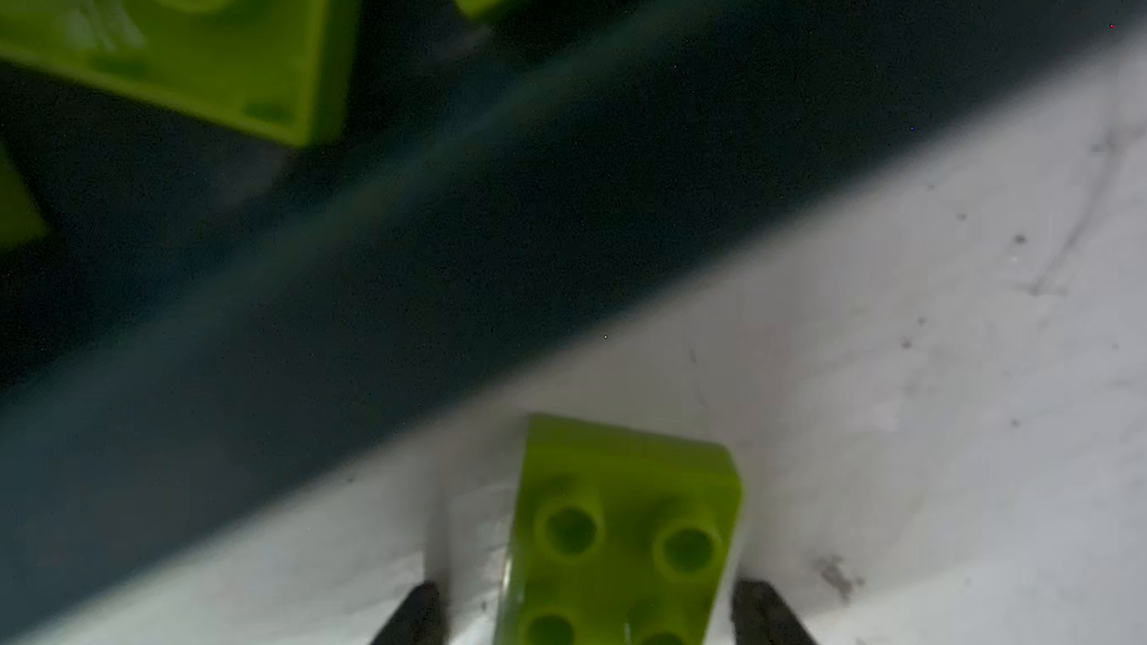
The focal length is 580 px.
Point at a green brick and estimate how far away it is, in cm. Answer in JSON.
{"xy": [626, 510], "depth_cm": 8.0}
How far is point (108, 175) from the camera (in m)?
0.077
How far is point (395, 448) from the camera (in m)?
0.090
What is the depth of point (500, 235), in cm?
8.1
